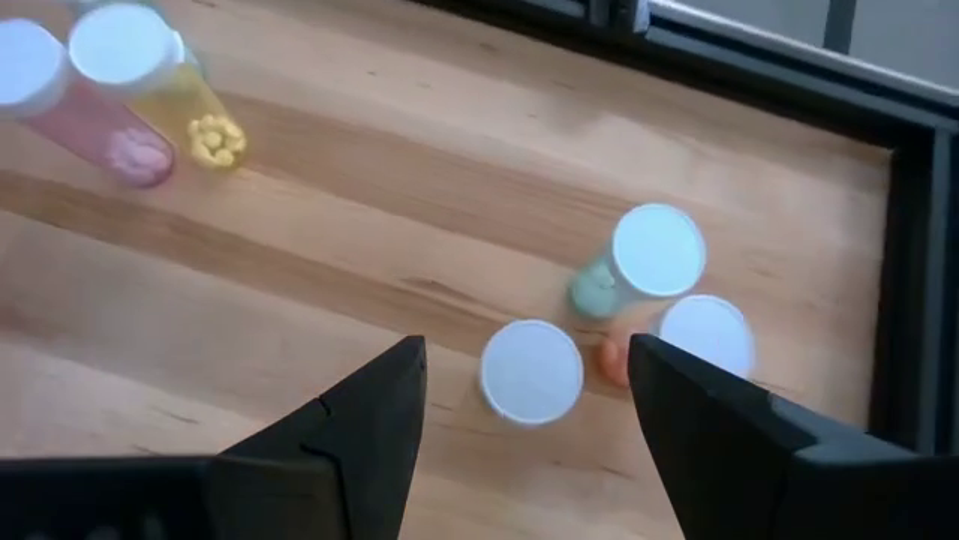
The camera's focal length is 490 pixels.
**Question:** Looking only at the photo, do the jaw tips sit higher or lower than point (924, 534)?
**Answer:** Higher.

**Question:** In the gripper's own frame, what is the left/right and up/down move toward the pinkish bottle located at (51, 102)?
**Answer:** Left 5.2in, then up 2.0in.

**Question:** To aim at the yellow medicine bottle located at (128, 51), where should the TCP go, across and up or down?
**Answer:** Left 4.4in, then up 2.6in.

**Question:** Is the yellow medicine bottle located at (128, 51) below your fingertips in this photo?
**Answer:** No.

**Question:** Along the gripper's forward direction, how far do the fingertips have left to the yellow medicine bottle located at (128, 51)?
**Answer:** 1.9in.

